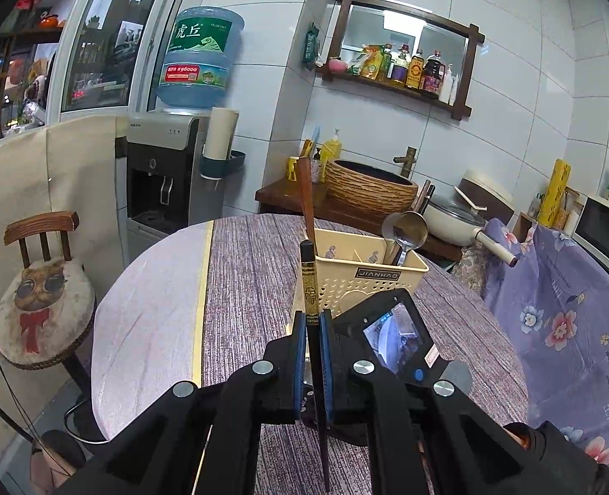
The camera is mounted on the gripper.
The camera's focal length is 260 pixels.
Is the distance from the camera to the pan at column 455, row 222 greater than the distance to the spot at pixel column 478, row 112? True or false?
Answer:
false
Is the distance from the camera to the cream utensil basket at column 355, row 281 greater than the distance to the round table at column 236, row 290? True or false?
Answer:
false
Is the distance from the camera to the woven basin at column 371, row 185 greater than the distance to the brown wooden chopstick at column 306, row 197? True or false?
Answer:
true
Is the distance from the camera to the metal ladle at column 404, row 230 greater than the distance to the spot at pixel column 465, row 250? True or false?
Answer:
false
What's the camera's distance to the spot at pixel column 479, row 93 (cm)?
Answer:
88.3
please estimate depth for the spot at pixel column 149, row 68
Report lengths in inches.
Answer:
26.9
